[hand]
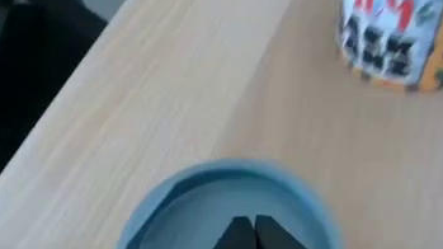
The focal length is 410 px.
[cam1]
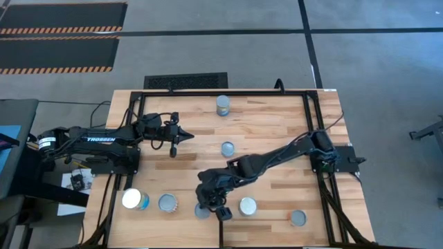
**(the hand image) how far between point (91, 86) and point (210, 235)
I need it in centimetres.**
11.2

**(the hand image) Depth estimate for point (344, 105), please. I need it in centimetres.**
15.8

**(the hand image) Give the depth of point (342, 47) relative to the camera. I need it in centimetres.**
16.8

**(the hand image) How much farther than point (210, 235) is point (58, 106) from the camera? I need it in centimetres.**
8.0

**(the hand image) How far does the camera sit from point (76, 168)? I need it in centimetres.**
17.1

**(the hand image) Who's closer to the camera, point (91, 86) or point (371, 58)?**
point (371, 58)

